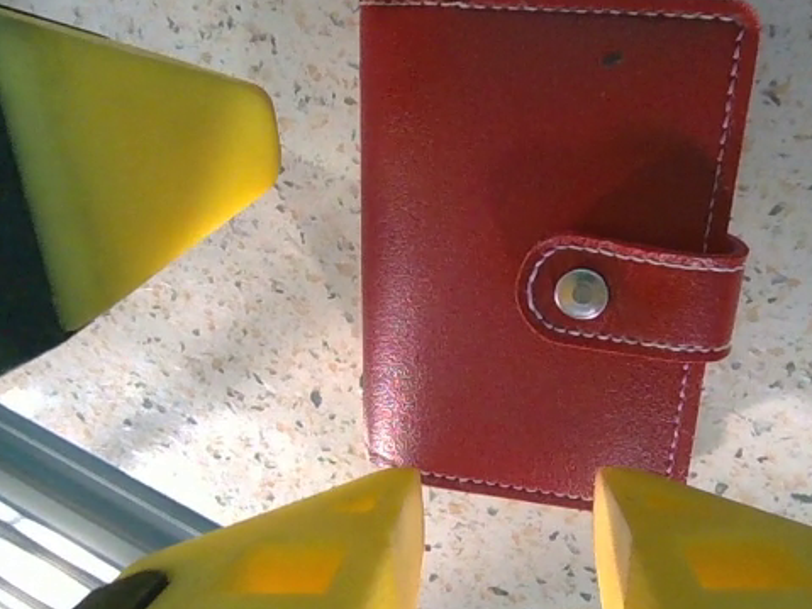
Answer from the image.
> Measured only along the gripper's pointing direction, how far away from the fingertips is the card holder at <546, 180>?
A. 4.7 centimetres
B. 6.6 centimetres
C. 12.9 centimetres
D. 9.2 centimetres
A.
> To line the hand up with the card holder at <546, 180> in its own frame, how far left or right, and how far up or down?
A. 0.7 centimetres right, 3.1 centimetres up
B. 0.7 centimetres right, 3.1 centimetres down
A.
